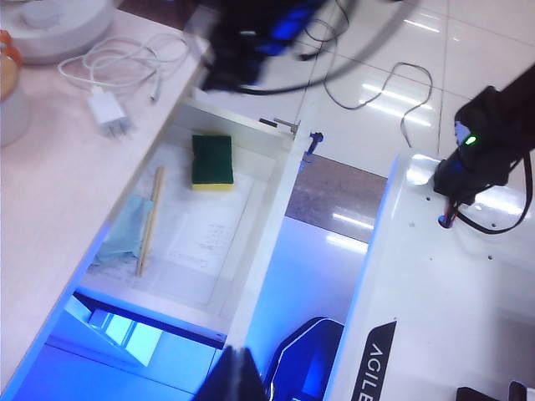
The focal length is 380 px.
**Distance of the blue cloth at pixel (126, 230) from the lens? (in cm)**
58.2 cm

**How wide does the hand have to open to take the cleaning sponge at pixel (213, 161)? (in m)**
0.070 m

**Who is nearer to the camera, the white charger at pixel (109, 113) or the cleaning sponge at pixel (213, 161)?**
The white charger

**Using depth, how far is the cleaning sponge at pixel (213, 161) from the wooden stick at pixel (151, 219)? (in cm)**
14.6 cm

